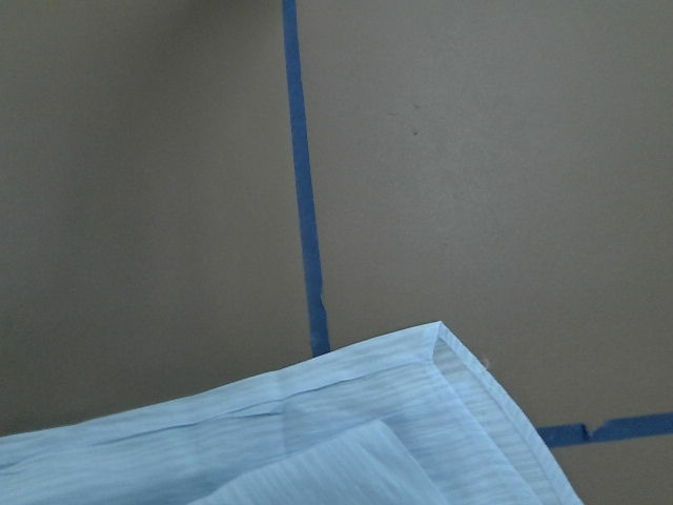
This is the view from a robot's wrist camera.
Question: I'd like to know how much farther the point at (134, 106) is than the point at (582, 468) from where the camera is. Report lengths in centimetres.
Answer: 9.6 centimetres.

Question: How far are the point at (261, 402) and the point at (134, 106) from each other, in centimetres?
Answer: 21.6 centimetres.

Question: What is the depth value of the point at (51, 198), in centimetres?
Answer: 30.1 centimetres.

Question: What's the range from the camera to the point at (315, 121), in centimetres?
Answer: 31.8 centimetres.

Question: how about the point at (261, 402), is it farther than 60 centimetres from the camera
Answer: No.

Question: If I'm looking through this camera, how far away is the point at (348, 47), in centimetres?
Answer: 34.0 centimetres.

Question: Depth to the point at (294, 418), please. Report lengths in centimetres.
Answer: 24.0 centimetres.

